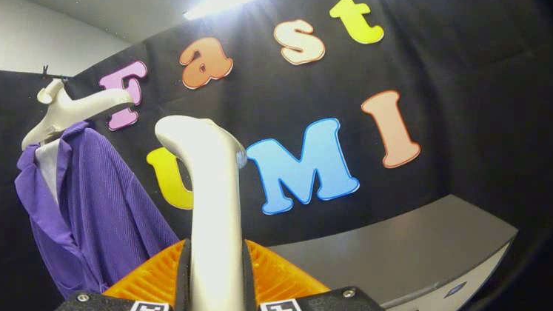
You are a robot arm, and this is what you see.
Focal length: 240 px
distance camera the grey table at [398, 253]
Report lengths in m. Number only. 0.406
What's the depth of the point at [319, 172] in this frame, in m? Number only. 0.860
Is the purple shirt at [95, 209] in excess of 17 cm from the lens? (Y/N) Y
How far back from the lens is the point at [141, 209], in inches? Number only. 13.7
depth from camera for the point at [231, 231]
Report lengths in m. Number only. 0.121
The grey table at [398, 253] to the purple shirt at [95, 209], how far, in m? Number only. 0.574
